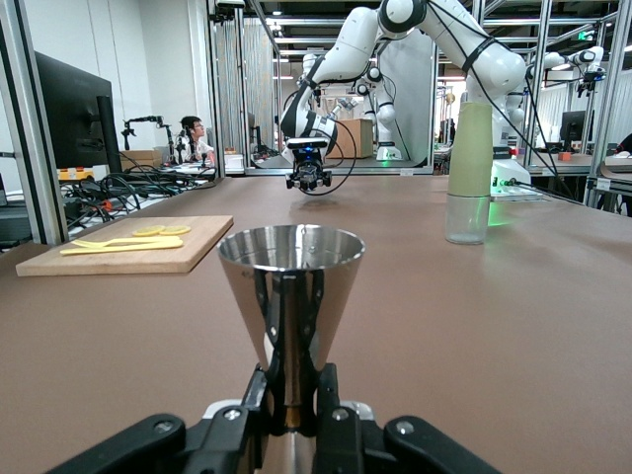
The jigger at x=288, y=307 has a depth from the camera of 10.6 cm.
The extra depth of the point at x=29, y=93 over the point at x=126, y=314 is 18.3 cm.
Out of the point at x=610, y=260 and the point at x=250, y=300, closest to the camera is the point at x=250, y=300.
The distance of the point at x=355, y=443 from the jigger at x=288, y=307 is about 4.0 cm.
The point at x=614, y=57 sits 160.8 cm from the camera.
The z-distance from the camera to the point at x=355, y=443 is 10.2 cm.
